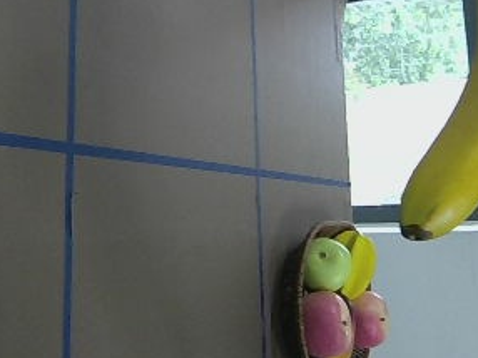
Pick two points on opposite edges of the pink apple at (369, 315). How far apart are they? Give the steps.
Real span ≈ 7.5 cm
Edges: (366, 291), (373, 346)
Span in the image = sqrt((373 - 366)^2 + (346 - 291)^2) = 55 px
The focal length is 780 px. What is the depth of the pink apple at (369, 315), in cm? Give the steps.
Distance from the camera = focal length * real span / span in the image = 780 * 7.5 / 55 = 106.4 cm
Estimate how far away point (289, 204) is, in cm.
109.1
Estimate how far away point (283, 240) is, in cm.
105.9
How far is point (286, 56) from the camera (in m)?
1.149
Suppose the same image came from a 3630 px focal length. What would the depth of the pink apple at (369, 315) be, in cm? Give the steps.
Distance from the camera = focal length * real span / span in the image = 3630 * 7.5 / 55 = 495.0 cm
